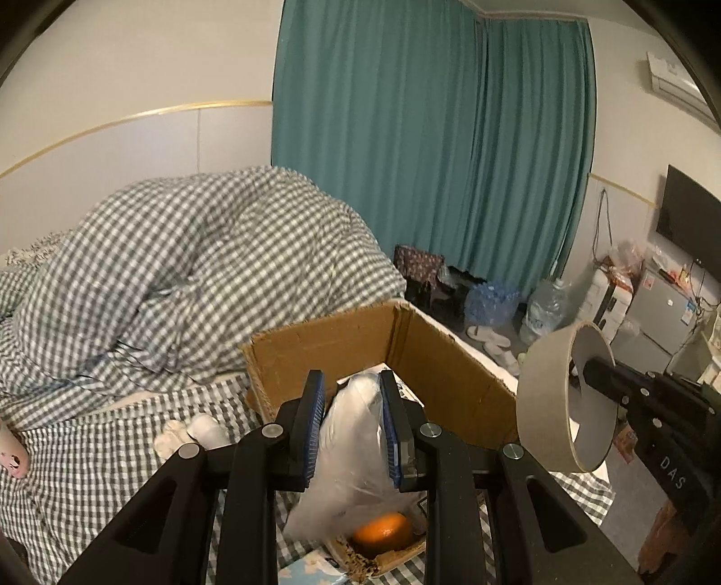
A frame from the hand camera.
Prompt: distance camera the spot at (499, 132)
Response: 61.8 in

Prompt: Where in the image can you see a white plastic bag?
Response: (356, 455)

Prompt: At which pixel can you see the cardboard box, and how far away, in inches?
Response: (451, 374), 13.0 in

